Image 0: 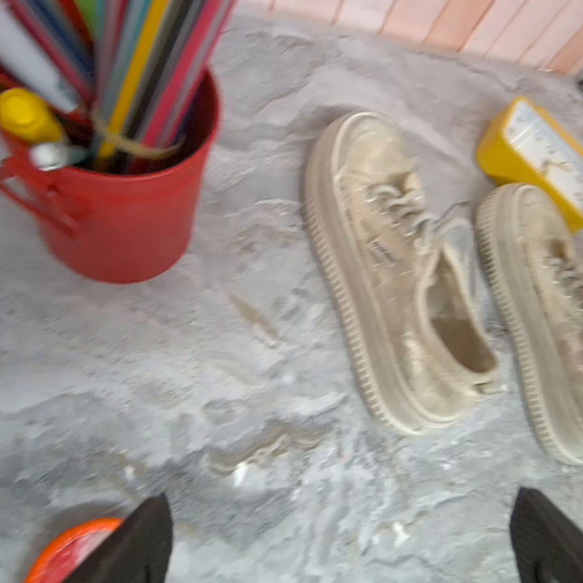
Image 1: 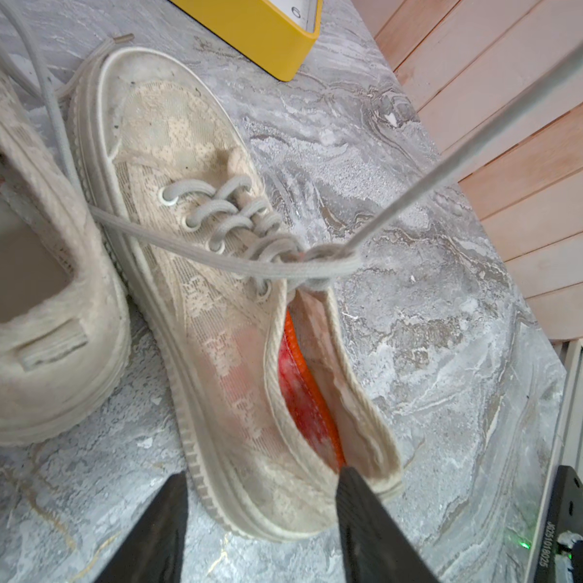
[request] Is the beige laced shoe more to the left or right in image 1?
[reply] Left.
